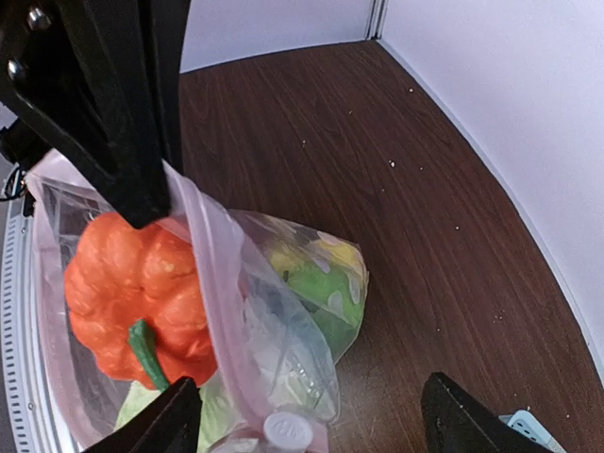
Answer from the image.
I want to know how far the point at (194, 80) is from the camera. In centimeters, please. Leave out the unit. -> 55.8
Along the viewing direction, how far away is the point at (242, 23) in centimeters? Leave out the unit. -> 56.2
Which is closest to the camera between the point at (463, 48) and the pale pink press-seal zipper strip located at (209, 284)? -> pale pink press-seal zipper strip located at (209, 284)
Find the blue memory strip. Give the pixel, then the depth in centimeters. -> Not found.
